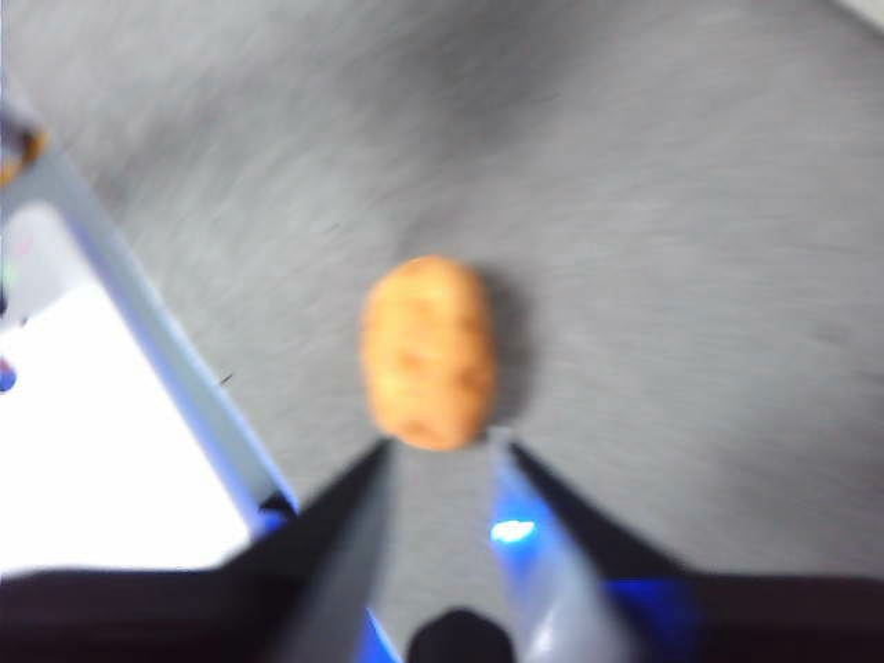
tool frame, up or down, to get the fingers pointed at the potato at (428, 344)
down
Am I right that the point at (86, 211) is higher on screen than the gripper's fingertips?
yes
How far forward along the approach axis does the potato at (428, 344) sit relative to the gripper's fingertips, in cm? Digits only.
14.8
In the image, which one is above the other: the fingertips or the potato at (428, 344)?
the potato at (428, 344)
